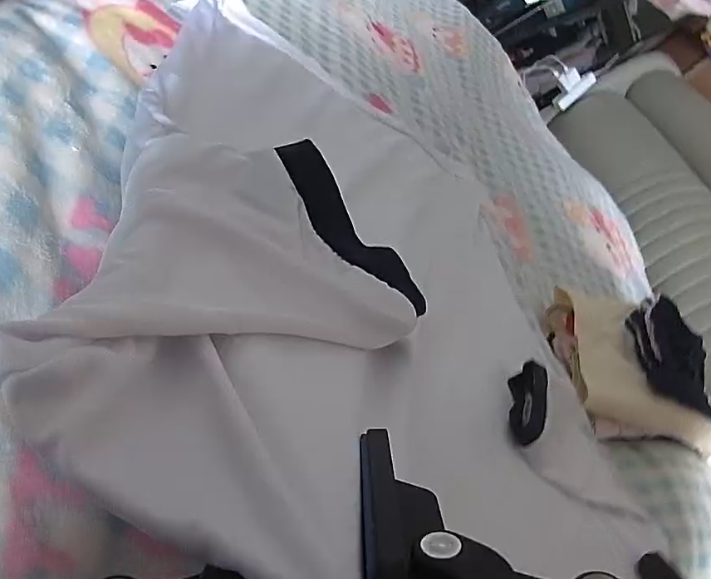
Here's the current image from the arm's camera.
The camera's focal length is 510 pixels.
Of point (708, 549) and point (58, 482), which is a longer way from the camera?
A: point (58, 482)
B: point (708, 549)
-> B
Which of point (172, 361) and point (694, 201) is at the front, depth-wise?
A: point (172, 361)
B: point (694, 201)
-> A
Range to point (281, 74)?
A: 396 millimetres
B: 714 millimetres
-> A
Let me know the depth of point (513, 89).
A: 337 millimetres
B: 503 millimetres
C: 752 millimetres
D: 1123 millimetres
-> D
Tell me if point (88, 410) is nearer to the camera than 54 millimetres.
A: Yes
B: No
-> B
